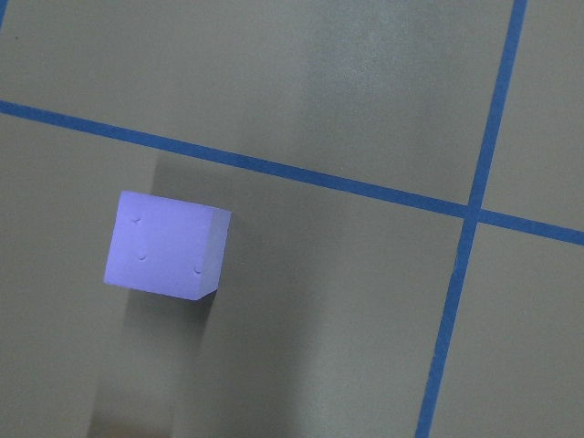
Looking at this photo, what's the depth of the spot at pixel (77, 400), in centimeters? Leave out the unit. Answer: 32.6
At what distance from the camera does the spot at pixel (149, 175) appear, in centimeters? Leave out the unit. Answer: 32.9
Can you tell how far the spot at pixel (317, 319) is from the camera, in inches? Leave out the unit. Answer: 12.6
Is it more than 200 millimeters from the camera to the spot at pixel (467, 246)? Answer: yes
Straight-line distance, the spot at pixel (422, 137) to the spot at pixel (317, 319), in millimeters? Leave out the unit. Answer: 160
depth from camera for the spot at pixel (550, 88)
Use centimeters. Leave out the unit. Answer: 31.7
